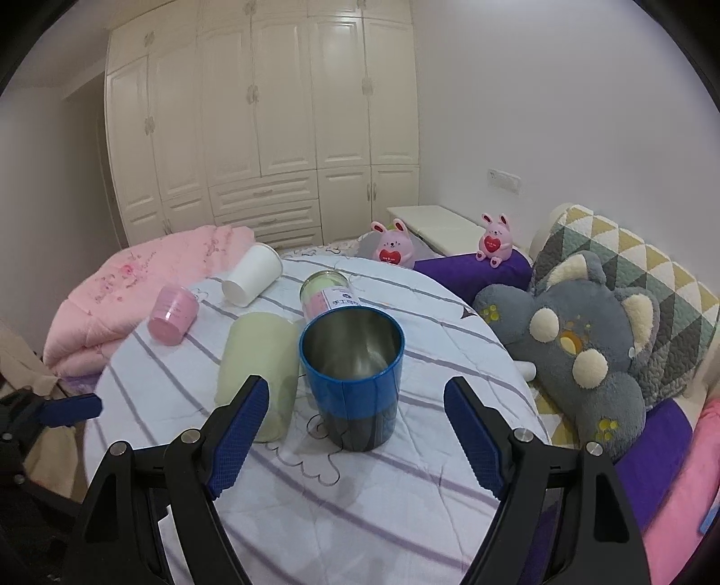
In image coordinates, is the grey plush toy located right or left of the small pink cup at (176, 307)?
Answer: Right
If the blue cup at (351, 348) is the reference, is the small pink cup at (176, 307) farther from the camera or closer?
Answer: Farther
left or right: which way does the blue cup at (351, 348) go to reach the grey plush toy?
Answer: Right
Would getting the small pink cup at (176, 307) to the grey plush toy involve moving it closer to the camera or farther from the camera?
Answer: Farther
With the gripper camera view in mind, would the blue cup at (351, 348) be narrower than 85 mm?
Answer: Yes
